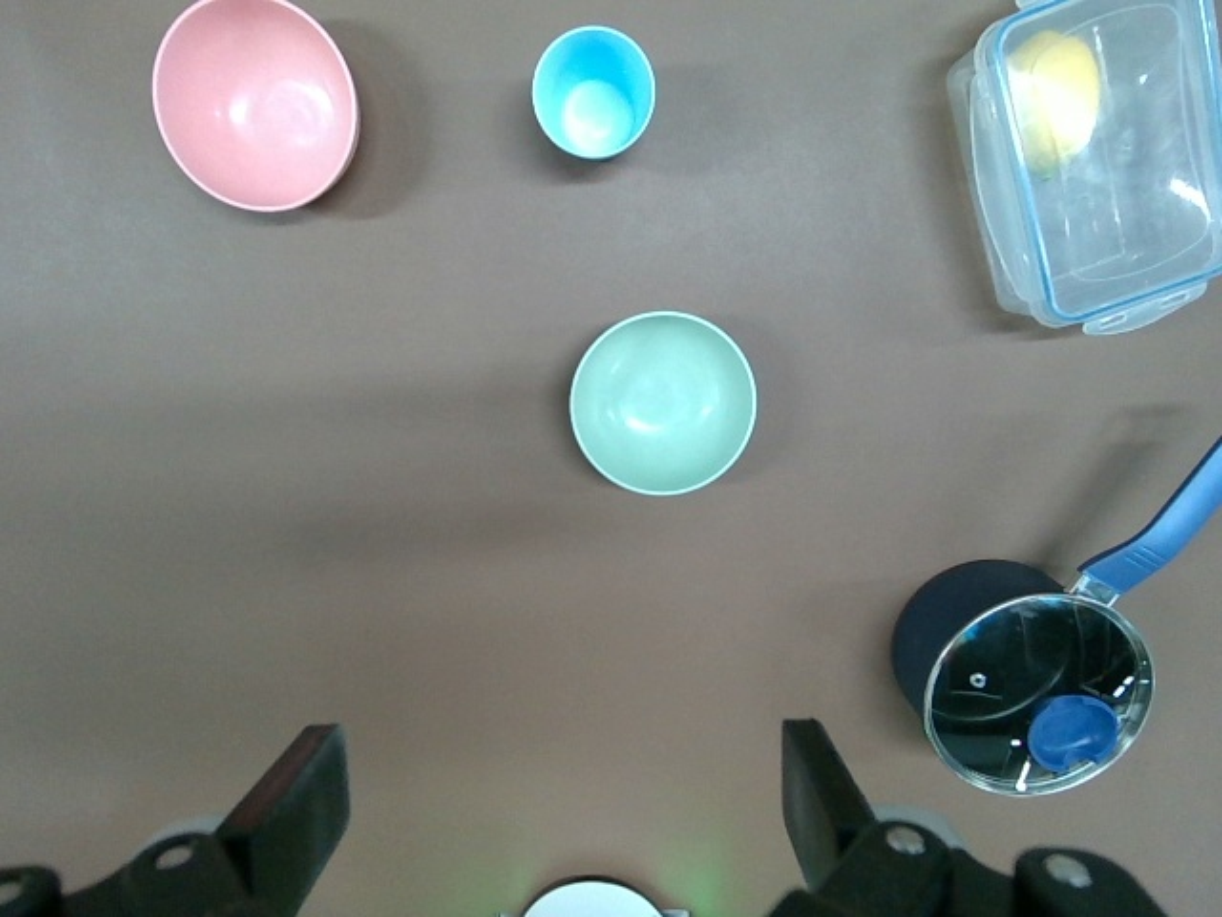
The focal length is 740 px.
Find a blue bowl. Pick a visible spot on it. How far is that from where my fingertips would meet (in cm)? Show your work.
Where the fingertips would meet: pixel (567, 730), depth ~ 16.4 cm
Blue bowl: pixel (592, 90), depth ~ 51.8 cm
Ahead = object depth - fingertip depth = 51.8 - 16.4 = 35.4 cm
Right of the fingertips ~ -0.5 cm
Down from the fingertips ~ -32.1 cm
Distance = sqrt(ahead**2 + right**2 + down**2) = sqrt(35.4**2 + (-0.5)**2 + (-32.1)**2) = 47.8 cm
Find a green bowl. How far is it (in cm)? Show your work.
Location: (663, 386)
Edges: (571, 403), (755, 403)
Size in the image = 755 - 571 = 184 px
Actual size ~ 13.6 cm
Distance = focal length * actual size / size in the image = 740 * 13.6 / 184 = 54.7 cm
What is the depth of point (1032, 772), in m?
0.550
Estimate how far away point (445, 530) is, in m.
0.613
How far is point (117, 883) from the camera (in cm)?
9.9
